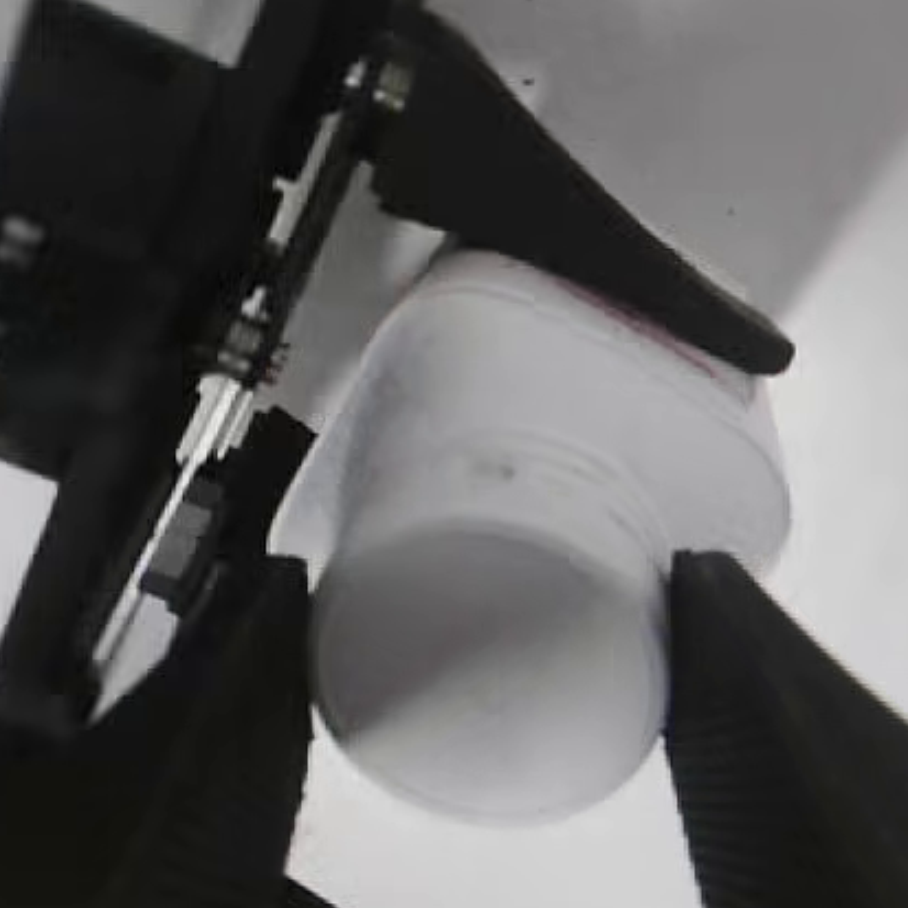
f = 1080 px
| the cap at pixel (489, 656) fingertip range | 1.2 cm. |
